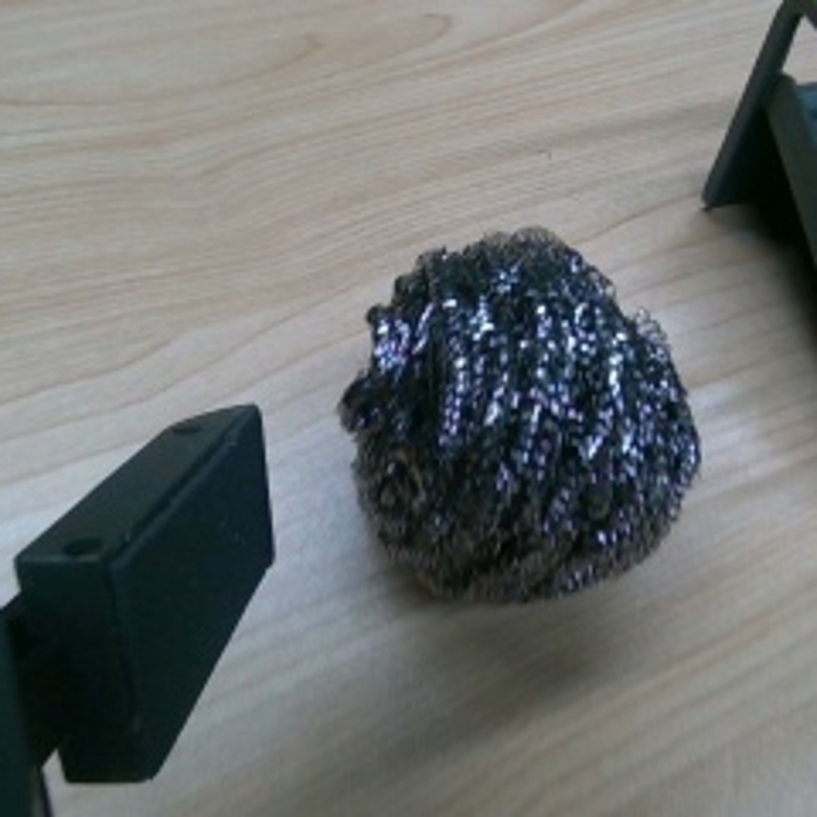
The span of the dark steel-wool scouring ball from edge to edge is 5.2 centimetres.
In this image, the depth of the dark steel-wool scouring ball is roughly 10.1 centimetres.
